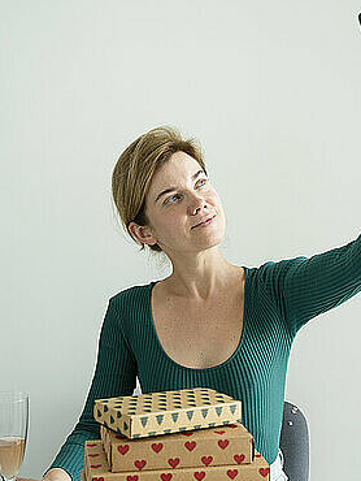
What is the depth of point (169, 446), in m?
1.253
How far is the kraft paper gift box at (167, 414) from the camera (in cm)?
128.6
